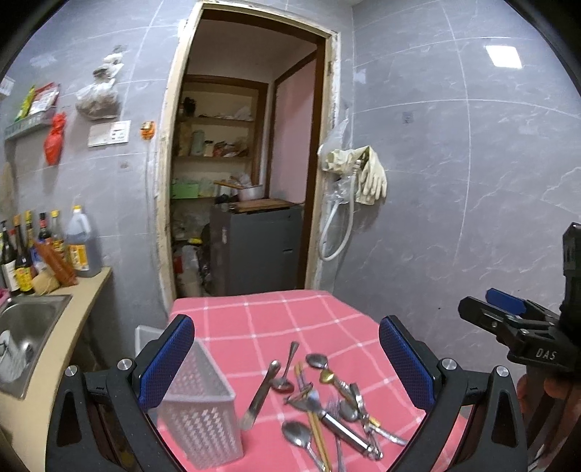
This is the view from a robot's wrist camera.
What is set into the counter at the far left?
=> a metal sink
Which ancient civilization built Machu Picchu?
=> the Inca
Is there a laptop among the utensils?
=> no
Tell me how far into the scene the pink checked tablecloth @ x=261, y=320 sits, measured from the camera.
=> The depth is 51.3 centimetres.
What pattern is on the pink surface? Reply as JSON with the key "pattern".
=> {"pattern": "checked"}
